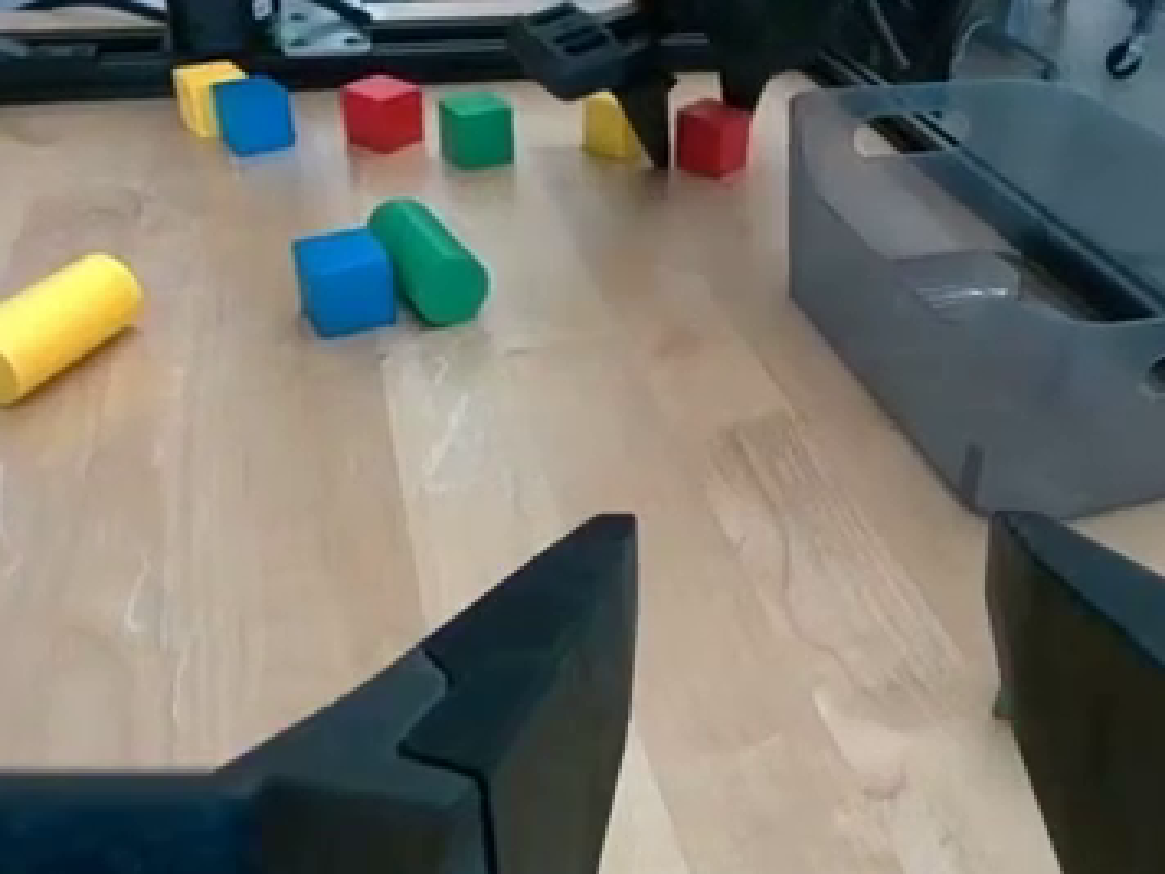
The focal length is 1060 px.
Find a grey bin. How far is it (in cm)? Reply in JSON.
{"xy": [1058, 394], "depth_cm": 31.2}
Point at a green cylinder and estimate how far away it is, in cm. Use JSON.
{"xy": [440, 279], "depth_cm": 41.1}
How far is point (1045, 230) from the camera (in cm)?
49.2
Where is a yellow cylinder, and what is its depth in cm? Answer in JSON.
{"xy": [34, 335], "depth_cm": 35.8}
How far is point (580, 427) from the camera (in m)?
0.38
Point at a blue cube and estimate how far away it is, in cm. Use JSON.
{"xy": [338, 256], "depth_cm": 40.4}
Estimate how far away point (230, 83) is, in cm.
54.2
